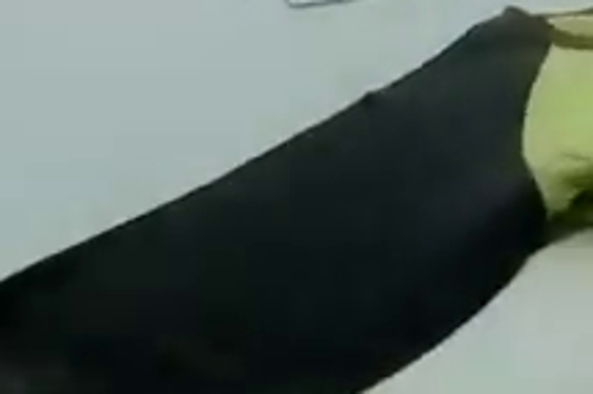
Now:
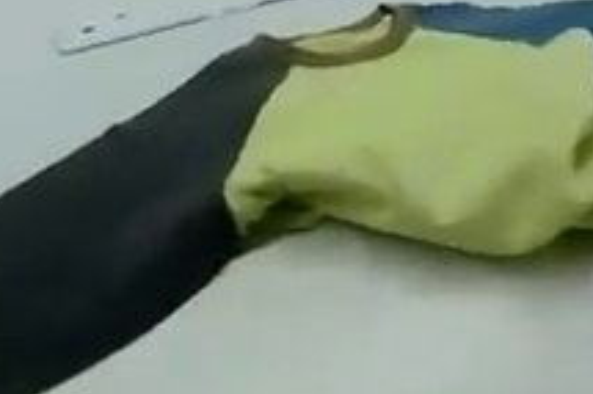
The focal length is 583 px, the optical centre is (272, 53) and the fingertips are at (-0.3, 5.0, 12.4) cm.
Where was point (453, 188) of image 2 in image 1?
out of view
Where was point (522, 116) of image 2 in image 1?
out of view
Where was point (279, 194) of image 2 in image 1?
[587, 183]
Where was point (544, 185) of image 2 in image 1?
out of view
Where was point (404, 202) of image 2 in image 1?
out of view
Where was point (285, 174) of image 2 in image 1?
out of view
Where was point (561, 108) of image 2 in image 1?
out of view
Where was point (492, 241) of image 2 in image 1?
out of view
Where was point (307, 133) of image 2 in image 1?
[586, 119]
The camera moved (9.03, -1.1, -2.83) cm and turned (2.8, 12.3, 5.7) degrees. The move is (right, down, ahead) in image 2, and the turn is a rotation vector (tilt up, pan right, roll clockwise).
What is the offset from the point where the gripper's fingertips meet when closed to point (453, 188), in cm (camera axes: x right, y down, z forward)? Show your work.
In image 1: out of view, so can't triangulate
Depth ~ 24.5 cm
Right of the camera ~ 8.0 cm
Down from the camera ~ 6.0 cm
From the fingertips = (right, down, depth) - fingertips = (8.0, 6.0, 24.5) - (-0.3, 5.0, 12.4) = (8.3, 1.0, 12.1) cm
Between the fingers? no
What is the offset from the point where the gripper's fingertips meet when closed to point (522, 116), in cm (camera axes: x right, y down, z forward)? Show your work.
In image 1: out of view, so can't triangulate
Depth ~ 27.3 cm
Right of the camera ~ 12.6 cm
Down from the camera ~ 3.2 cm
From the fingertips = (right, down, depth) - fingertips = (12.6, 3.2, 27.3) - (-0.3, 5.0, 12.4) = (12.9, -1.8, 14.9) cm
Between the fingers? no
